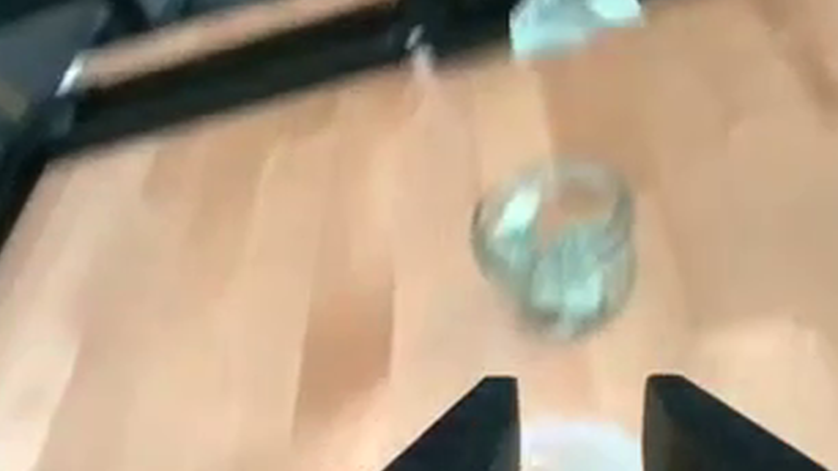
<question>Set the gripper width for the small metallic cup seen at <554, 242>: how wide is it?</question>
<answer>approximately 6.9 centimeters</answer>
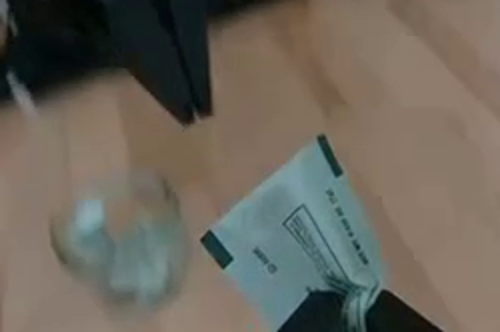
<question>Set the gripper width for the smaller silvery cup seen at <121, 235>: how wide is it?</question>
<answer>approximately 6.5 centimeters</answer>
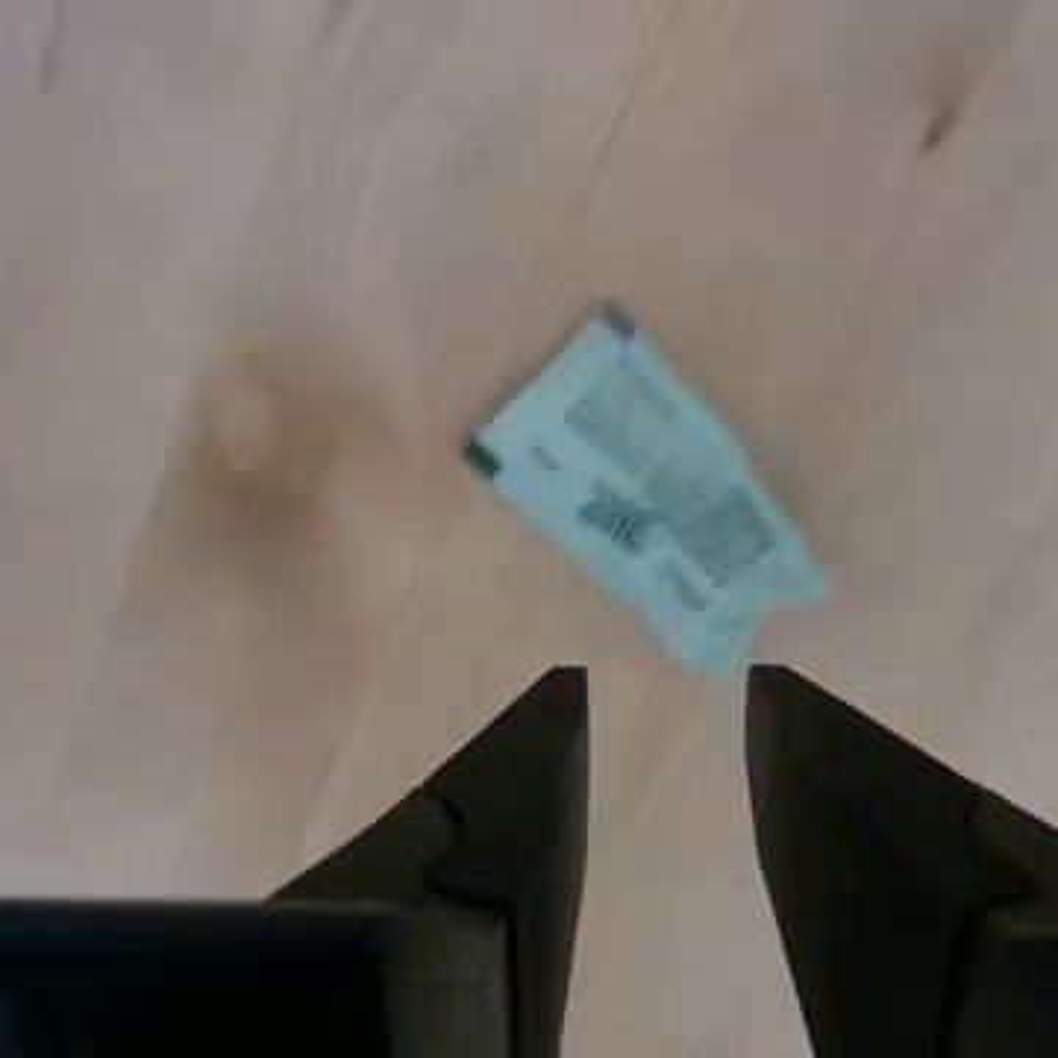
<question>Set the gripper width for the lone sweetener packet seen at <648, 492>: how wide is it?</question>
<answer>approximately 3.4 centimeters</answer>
